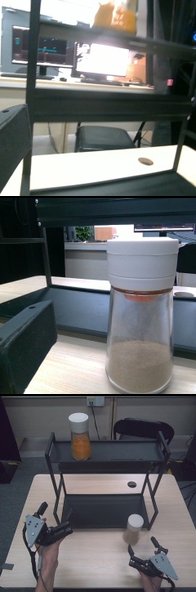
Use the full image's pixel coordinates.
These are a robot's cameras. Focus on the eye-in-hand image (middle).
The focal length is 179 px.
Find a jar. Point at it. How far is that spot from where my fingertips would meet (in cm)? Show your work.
Where the fingertips would meet: pixel (136, 306), depth ≈ 11.2 cm
Jar: pixel (141, 316), depth ≈ 14.2 cm
Ahead = object depth - fingertip depth = 14.2 - 11.2 = 3.0 cm
Right of the fingertips ≈ 0.6 cm
Down from the fingertips ≈ 1.0 cm
Total distance = sqrt(ahead^2 + right^2 + down^2) = sqrt(3.0^2 + 0.6^2 + 1.0^2) = 3.2 cm
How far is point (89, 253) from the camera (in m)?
1.77
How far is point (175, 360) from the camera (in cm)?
22.5
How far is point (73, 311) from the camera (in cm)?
34.2
